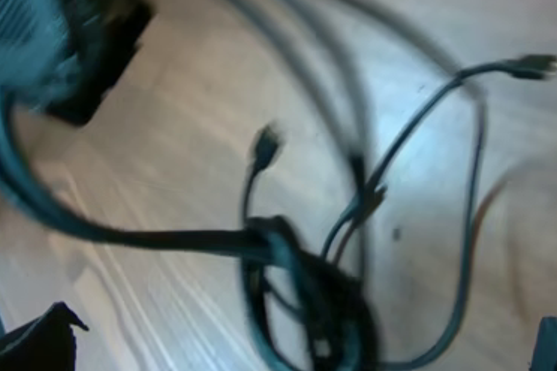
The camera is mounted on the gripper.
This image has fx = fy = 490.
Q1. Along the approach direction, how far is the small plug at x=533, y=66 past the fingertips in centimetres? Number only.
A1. 29.0

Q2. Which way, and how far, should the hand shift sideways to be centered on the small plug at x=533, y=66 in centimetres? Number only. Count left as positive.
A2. -16.5

